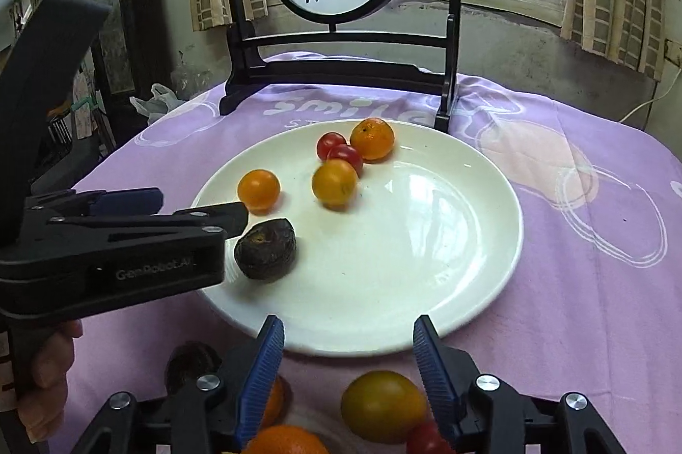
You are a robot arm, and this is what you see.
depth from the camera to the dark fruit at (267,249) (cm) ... 20
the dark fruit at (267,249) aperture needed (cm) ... 4
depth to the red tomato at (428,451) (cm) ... 12
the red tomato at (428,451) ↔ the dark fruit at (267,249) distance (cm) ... 15
